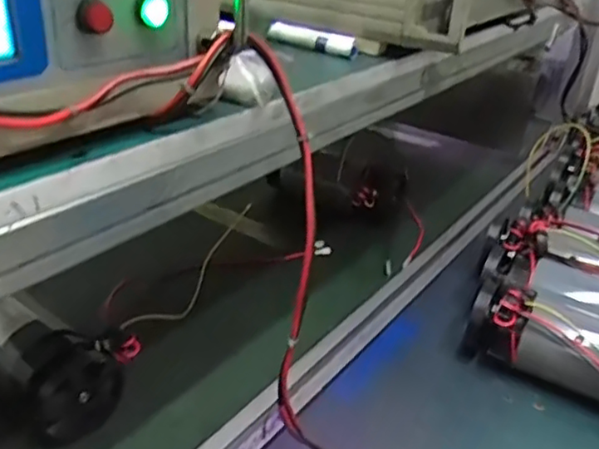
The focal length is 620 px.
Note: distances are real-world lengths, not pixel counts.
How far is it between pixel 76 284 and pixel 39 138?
1.158 feet

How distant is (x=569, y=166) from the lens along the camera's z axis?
101.9 centimetres

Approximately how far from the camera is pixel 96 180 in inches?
13.82

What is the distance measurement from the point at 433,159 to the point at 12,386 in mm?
866

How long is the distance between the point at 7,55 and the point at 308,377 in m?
0.444

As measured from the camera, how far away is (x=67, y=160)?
1.131 ft

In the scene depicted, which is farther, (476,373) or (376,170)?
(376,170)

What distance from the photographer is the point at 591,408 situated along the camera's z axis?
615 millimetres

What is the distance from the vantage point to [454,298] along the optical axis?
77.4cm

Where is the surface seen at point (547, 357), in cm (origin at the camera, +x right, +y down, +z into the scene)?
(25.0, 13.5, 62.3)

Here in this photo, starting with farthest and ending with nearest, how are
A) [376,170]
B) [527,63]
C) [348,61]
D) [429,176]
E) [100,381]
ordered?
[429,176]
[527,63]
[376,170]
[348,61]
[100,381]

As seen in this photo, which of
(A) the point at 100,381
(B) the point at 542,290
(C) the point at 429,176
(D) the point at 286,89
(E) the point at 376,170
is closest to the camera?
(D) the point at 286,89

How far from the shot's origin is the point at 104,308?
670 millimetres

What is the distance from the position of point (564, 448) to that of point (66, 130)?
20.42 inches

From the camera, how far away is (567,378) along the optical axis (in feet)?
2.040

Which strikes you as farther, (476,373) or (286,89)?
(476,373)

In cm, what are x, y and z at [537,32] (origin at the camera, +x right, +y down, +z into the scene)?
(39.1, -31.5, 101.7)

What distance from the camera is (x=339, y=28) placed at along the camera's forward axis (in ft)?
2.051

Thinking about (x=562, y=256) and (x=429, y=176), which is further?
(x=429, y=176)

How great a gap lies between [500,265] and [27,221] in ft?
1.843

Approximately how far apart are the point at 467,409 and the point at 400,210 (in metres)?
0.378

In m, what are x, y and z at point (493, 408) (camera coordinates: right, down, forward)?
(0.193, 0.184, 0.615)

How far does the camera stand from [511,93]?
3.850ft
